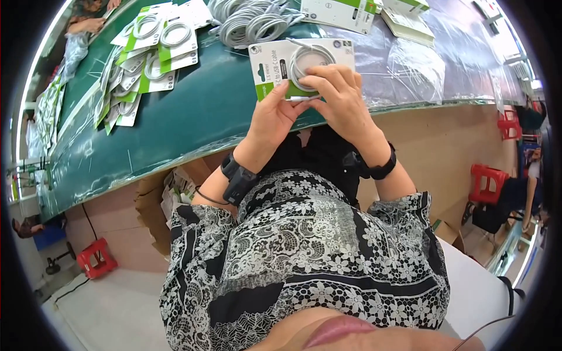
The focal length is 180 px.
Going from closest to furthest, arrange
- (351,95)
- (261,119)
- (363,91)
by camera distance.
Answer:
(351,95), (261,119), (363,91)

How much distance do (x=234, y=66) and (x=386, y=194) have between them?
0.423 metres

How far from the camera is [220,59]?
1.151ft

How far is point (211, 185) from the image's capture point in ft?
1.055

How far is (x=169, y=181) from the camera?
3.230 ft

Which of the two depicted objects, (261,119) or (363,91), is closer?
(261,119)

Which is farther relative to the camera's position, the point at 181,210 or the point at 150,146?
the point at 150,146

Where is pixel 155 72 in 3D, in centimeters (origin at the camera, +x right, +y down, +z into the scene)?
(-32.5, -26.0, 33.0)

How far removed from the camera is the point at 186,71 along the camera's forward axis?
1.156ft

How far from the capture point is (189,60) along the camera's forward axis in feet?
1.102

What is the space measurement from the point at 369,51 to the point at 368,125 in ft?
0.823

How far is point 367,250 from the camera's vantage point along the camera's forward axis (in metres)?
0.195

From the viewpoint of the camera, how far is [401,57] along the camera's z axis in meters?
0.316

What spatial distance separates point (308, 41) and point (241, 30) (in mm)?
208

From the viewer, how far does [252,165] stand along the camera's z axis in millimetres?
304

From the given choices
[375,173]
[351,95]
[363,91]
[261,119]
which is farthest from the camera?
[363,91]

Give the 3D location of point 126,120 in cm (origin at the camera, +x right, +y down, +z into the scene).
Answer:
(-44.2, -14.7, 35.9)

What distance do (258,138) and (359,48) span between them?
0.339 meters

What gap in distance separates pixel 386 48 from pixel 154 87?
0.609 m

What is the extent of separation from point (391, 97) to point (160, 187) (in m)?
1.237

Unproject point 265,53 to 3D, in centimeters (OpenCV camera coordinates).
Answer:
(-2.2, -18.4, 23.7)

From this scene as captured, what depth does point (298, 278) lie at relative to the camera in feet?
0.564

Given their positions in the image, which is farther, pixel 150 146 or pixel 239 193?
pixel 150 146
